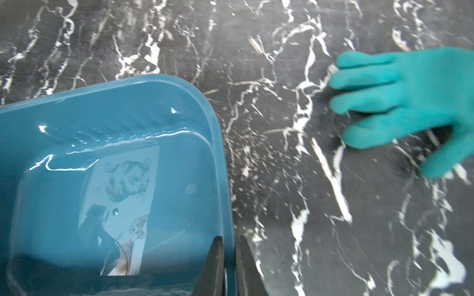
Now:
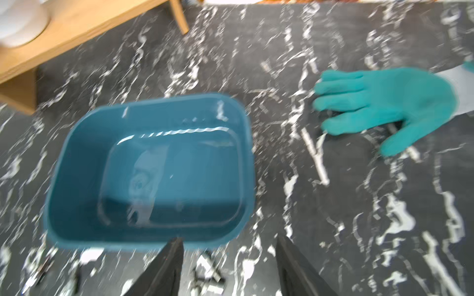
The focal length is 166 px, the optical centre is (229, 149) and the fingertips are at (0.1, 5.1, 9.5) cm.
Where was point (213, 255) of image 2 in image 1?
out of view
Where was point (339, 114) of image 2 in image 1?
[365, 118]
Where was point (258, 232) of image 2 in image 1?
out of view
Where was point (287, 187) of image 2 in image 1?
[296, 228]
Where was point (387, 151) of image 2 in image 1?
[431, 171]
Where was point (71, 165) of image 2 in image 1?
out of view
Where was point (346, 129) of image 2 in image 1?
[376, 141]
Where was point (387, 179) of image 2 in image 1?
[428, 210]
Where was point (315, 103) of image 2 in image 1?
[333, 102]
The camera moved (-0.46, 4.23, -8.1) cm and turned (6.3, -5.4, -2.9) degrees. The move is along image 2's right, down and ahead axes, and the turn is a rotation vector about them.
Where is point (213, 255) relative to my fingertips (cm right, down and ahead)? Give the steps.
Same point in image 1: out of view, so can't triangulate
Depth by eye: about 21.1 cm
Right of the camera: about -2.0 cm
Down from the camera: about 12.5 cm
From the fingertips = (right, down, depth) - fingertips = (-2.0, 12.5, 21.1) - (0.1, 5.1, 9.5) = (-2.1, 7.4, 11.6) cm
Would the fingertips close on that exact spot? no
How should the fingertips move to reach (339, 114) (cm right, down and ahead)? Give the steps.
Same point in image 1: (365, 118)
Lens distortion: small
Corrected for the turn = (365, 118) rotated by (-6.3, 5.4, 2.9) degrees = (392, 143)
Shift in x = 392 - 339 = 53 px
Pixels from centre = 392 - 229 = 163 px
Depth = (focal length * move right - pixels from centre * move ahead) / shift = (166 * (-0.46) - 163 * (-8.1)) / 53 = (-76.36 - (-1320.3)) / 53 = 1243.94 / 53 = 23.5 cm
Right of the camera: about 15.6 cm
Down from the camera: about -4.7 cm
From the fingertips = (right, down, depth) - fingertips = (15.6, -4.7, 23.5) - (0.1, 5.1, 9.5) = (15.5, -9.8, 14.0) cm
Would the fingertips close on that exact spot? no
